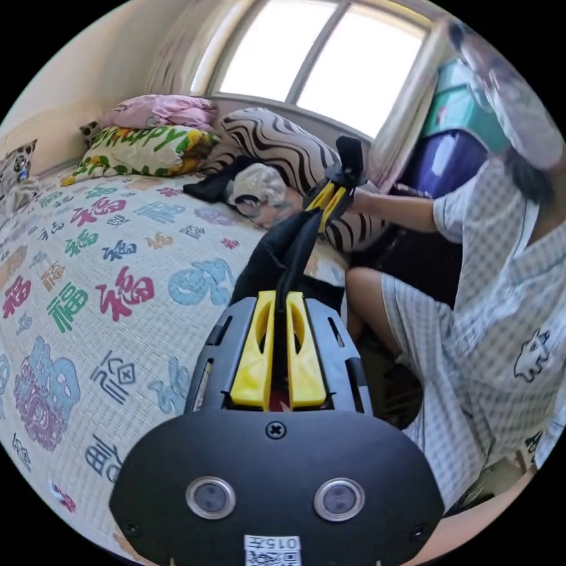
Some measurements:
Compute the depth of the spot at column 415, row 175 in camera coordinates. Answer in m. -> 0.750
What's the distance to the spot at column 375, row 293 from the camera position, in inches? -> 20.4
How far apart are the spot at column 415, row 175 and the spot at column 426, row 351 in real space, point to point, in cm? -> 93.7
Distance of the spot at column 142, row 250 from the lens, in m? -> 0.391
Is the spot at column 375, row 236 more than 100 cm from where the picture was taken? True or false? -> False.
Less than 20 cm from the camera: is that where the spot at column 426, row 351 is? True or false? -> False.
